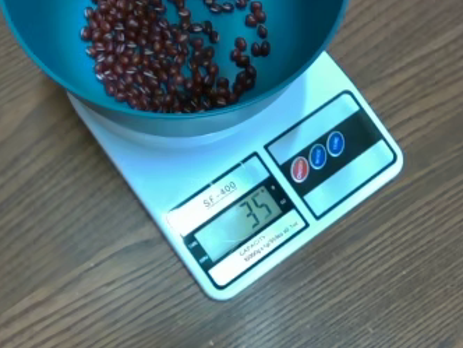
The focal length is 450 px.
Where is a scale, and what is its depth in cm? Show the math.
Position in the image: (244, 190)
Endpoints: (142, 203), (337, 65)
Size in the image = √((337 − 142)² + (203 − 65)²) = 239 px
True size ≈ 15.1 cm
Distance = focal length × true size ÷ size in the image = 450 × 15.1 ÷ 239 = 28.4 cm
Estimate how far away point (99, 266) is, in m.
0.281
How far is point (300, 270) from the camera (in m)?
0.284
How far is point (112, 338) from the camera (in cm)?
27.2
